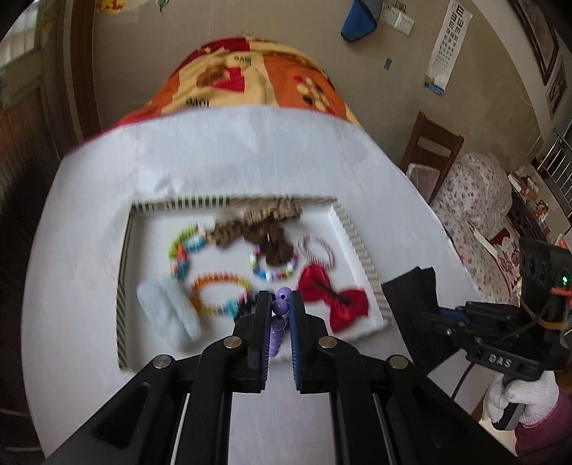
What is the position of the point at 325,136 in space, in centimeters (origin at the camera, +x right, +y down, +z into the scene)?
(9.3, -22.2, 49.2)

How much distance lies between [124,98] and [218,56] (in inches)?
13.60

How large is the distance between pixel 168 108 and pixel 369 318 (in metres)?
0.524

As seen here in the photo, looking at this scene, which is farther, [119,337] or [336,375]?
[119,337]

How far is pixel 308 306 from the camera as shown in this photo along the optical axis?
290mm

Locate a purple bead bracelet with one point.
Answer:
(282, 294)

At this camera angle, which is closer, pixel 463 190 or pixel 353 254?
pixel 353 254

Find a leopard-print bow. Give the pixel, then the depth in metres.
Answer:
(259, 227), 0.329 metres

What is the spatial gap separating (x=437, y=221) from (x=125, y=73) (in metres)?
1.011

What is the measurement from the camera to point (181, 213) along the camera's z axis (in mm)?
318

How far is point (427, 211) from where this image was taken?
0.525 meters

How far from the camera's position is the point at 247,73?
1.589ft

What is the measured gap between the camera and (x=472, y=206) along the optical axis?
1064mm

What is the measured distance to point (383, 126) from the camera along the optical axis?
91.0cm

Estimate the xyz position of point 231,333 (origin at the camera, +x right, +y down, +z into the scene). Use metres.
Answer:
(-0.063, 0.117, 0.244)

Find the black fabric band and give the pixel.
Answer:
(412, 291)

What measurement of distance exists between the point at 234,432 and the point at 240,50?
819 mm

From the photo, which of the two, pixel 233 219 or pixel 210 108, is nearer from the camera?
pixel 233 219

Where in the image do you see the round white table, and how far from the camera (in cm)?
(95,250), 24.7 cm

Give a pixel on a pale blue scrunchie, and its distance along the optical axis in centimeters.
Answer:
[166,313], 20.3 centimeters

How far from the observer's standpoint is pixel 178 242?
28.9cm

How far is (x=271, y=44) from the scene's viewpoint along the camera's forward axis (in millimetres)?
514

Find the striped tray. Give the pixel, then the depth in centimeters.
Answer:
[360, 242], 33.7 centimeters
